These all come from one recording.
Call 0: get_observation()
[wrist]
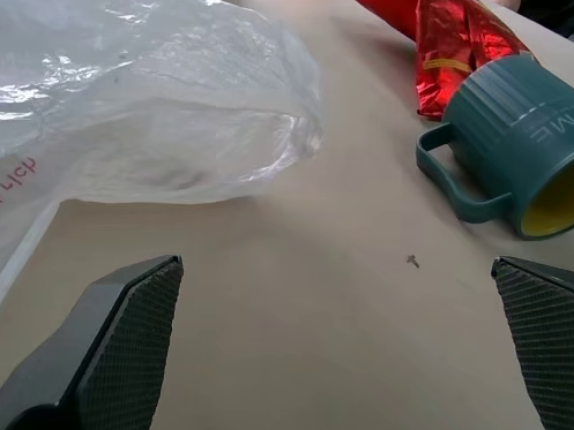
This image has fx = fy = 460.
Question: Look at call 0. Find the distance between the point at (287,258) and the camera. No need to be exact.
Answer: 178 mm

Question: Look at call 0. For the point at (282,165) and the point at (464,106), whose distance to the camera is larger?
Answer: the point at (464,106)

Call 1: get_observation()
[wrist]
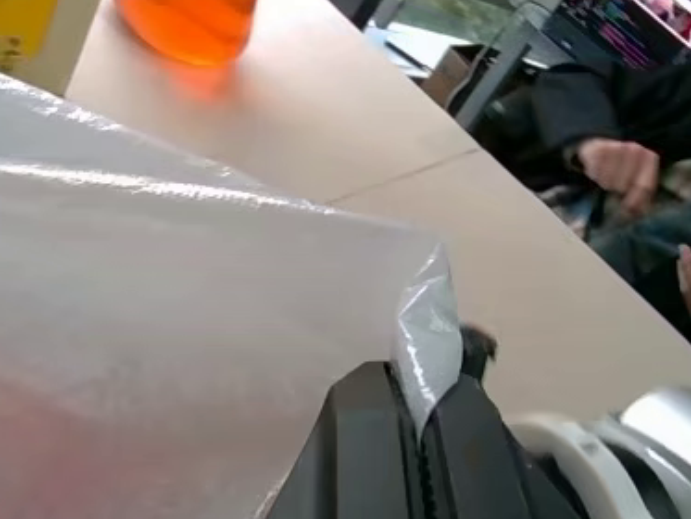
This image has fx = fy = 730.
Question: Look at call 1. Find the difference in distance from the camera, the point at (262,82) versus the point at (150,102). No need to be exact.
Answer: 91 mm

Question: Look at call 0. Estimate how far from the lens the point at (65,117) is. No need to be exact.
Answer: 141 mm

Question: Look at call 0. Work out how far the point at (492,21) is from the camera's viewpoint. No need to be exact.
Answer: 341 mm

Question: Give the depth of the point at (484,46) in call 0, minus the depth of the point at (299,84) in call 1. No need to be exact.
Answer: -199 mm

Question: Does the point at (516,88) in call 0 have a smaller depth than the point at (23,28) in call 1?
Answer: yep

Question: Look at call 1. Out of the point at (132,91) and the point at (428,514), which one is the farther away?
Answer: the point at (132,91)

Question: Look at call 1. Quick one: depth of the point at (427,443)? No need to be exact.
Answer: 75 mm

